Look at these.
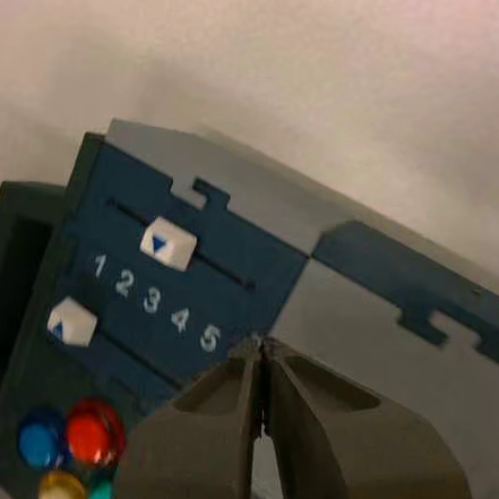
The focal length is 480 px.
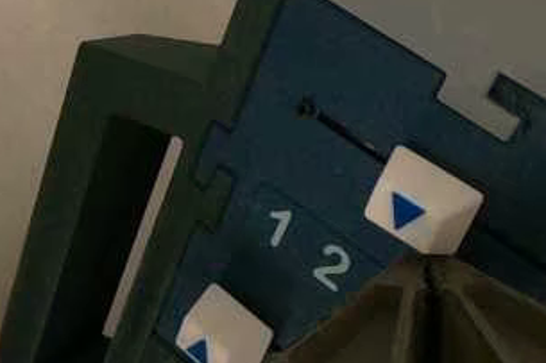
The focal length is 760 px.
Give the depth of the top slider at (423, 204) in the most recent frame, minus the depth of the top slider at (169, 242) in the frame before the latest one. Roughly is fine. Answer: -48 mm
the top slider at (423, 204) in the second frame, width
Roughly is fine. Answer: 20 mm
